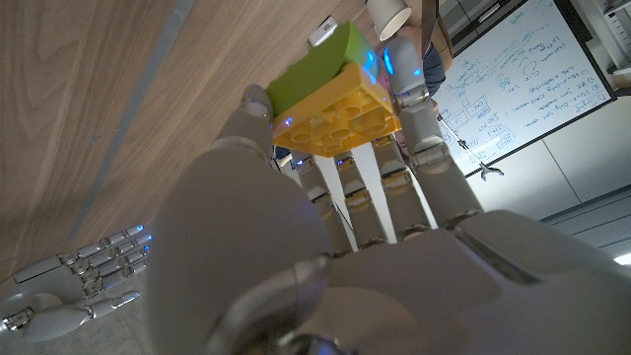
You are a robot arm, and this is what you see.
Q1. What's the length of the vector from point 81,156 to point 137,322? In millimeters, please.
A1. 687 millimeters.

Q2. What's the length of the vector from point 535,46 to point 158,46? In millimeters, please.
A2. 2172 millimeters.

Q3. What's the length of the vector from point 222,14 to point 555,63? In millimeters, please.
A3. 2141 millimeters.

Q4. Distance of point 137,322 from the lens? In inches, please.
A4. 30.7 inches.

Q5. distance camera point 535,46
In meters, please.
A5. 1.469 meters.

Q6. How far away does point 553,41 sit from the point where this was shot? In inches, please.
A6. 56.4 inches.

